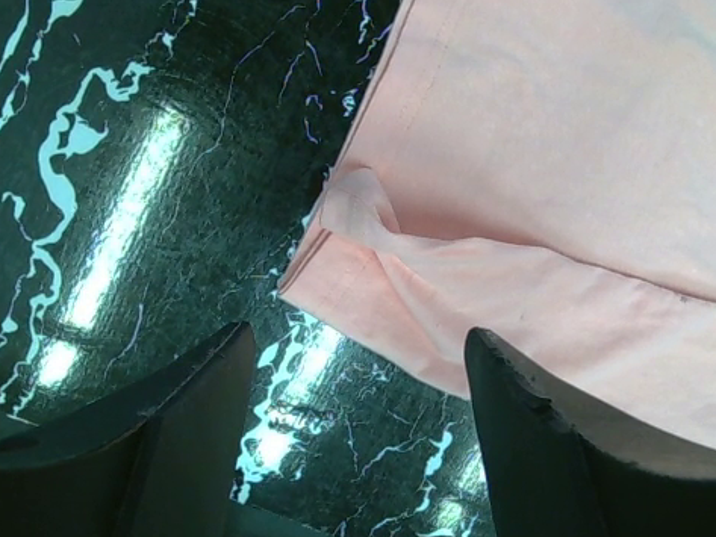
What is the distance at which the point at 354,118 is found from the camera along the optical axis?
0.290 metres

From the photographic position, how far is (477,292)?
30.0 cm

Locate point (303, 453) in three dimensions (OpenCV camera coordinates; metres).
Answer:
(-0.030, 0.101, 0.324)

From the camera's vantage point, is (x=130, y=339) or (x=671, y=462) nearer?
(x=671, y=462)

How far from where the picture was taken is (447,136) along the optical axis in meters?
0.298

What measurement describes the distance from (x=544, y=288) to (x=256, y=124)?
171 millimetres

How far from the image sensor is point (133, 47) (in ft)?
0.879

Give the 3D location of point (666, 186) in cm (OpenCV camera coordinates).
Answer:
(17.1, -4.5, 32.2)

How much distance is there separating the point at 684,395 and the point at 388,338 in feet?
0.630

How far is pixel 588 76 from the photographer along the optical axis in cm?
30.2

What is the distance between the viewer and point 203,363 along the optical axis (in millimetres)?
111

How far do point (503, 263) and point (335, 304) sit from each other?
0.089m

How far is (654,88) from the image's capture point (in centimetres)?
30.9

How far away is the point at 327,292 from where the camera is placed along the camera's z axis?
29.4 cm

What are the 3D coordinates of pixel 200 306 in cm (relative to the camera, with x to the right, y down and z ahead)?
(-7.9, 1.9, 29.8)

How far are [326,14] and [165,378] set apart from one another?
0.224m

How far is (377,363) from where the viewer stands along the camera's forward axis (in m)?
0.320

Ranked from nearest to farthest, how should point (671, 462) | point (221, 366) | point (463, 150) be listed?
point (671, 462)
point (221, 366)
point (463, 150)

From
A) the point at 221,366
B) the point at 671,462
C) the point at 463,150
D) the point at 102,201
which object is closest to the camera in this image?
the point at 671,462

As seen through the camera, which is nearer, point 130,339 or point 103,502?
point 103,502

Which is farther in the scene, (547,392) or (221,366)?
(221,366)

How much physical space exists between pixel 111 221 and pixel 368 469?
0.626 feet

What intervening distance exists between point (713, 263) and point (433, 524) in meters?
0.224
